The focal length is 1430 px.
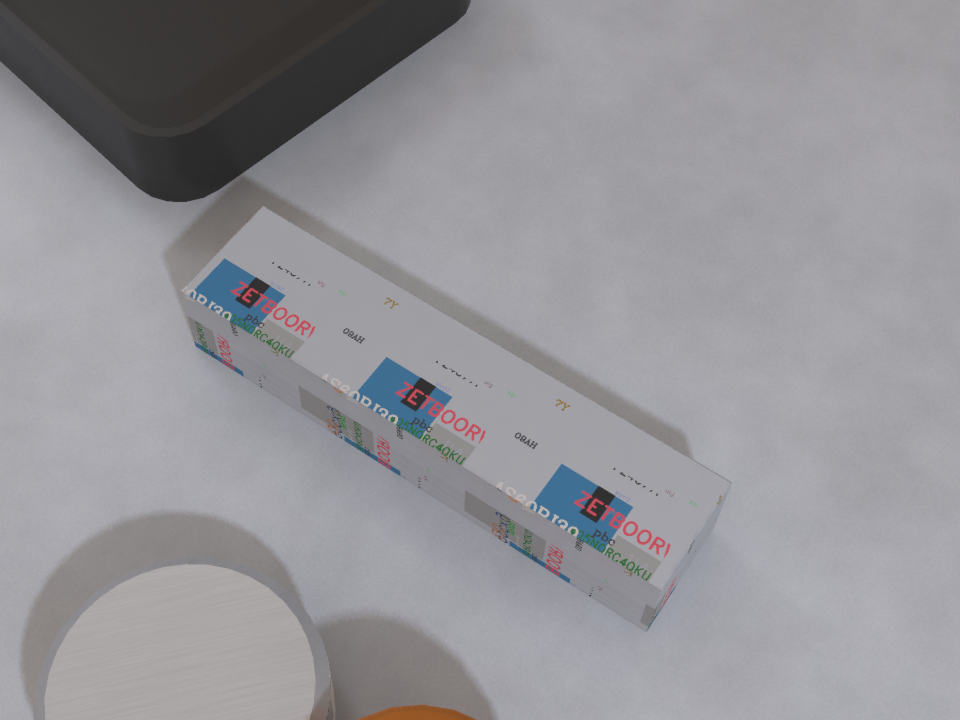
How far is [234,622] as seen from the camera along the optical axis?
16.54 inches

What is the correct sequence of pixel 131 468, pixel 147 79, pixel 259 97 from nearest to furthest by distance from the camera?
1. pixel 131 468
2. pixel 259 97
3. pixel 147 79

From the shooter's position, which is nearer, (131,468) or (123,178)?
(131,468)

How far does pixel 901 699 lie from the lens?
450mm

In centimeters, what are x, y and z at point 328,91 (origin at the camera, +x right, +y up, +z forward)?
(-5.9, 10.5, 55.9)

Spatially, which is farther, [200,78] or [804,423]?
[200,78]

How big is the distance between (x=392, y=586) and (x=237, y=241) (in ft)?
0.42

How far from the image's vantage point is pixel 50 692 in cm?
40.8

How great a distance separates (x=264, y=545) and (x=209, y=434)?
0.153 ft

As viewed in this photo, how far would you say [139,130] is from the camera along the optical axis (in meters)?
0.51

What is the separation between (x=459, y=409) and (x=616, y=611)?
83mm

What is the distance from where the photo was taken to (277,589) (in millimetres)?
428

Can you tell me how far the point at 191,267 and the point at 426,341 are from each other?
0.360 feet

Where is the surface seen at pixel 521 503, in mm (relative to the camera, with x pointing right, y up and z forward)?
(13, -44, 442)

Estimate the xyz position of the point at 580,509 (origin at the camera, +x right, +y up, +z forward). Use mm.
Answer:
(31, -46, 440)

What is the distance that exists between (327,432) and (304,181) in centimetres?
11.1

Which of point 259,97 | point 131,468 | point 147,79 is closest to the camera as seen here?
point 131,468

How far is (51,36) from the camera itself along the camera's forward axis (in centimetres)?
58.1

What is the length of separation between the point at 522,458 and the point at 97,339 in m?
0.17

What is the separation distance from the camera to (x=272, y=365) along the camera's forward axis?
479mm

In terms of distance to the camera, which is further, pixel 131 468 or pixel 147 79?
pixel 147 79

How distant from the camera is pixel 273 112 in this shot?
540mm

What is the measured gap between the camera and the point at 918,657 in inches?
18.01
